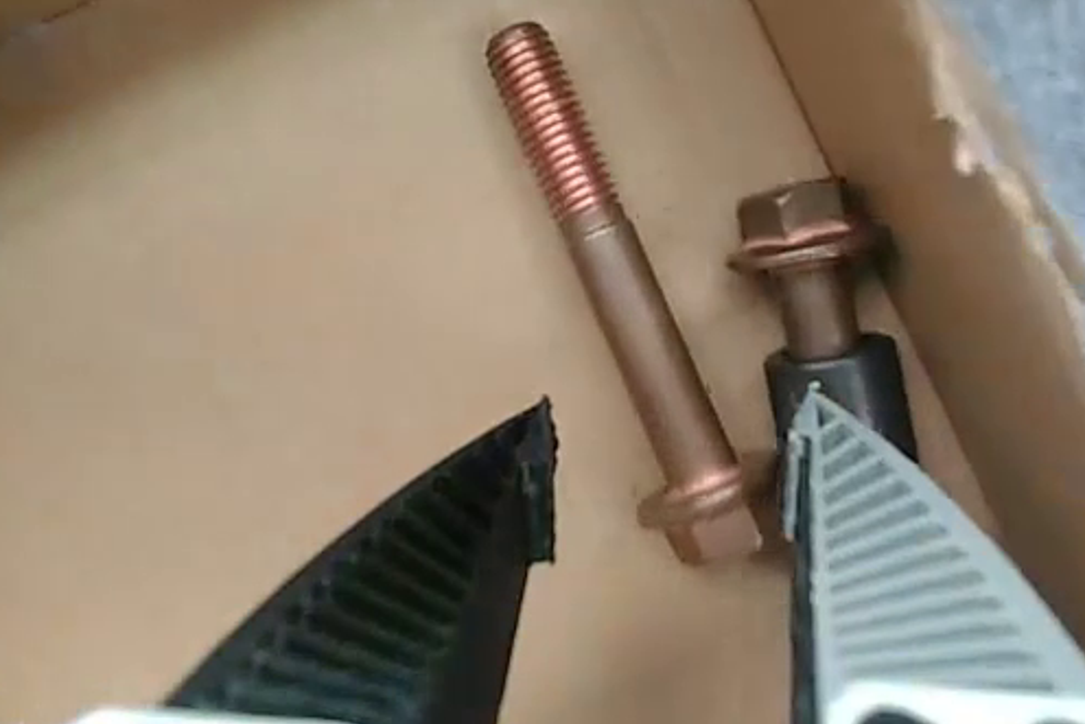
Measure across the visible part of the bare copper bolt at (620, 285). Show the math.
Real size ≈ 7.9 cm
Opposite edges: (532, 23), (713, 560)
Apparent size = √((713 - 532)² + (560 - 23)²) = 567 px
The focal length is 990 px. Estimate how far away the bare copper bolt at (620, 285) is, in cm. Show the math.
Depth = focal length × real size / apparent size = 990 × 7.9 / 567 = 13.8 cm
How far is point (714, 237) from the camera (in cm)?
14.6
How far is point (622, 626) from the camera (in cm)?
14.8
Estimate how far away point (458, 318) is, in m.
0.147
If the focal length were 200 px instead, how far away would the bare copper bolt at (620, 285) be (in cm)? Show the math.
Depth = focal length × real size / apparent size = 200 × 7.9 / 567 = 2.8 cm
